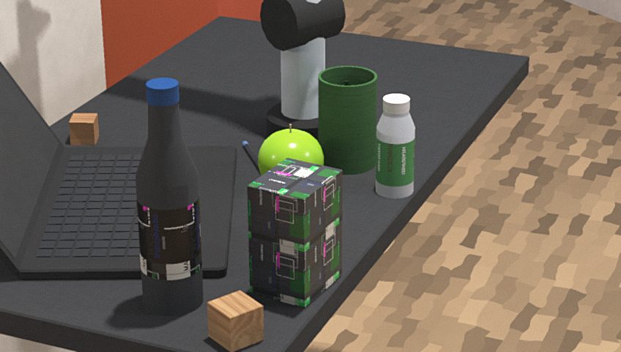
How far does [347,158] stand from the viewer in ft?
5.475

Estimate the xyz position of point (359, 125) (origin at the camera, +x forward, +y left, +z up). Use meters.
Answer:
(1.654, -0.058, 0.059)

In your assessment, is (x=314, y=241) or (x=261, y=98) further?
(x=261, y=98)

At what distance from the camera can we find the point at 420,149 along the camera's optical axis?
5.731 ft

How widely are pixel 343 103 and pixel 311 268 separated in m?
0.313

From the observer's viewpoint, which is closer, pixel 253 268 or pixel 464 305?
pixel 253 268

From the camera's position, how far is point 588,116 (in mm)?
3802

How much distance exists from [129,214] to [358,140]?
0.953 feet

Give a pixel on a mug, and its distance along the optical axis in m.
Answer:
(348, 118), 1.647 m

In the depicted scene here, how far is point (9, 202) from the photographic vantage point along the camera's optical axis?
4.922 feet

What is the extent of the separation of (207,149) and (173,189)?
0.399 m

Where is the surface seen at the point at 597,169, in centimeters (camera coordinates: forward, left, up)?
(349.0, -71.3, 1.7)

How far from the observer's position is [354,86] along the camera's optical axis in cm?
163.2

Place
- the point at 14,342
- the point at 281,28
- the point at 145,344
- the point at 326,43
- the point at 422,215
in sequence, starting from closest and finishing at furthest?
the point at 145,344, the point at 281,28, the point at 326,43, the point at 14,342, the point at 422,215

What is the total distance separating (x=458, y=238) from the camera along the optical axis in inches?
123.93

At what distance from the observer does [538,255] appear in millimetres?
3073

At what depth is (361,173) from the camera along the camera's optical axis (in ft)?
5.515

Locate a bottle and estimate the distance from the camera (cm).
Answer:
(168,209), 132.8 cm

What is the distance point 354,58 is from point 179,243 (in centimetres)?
76.8
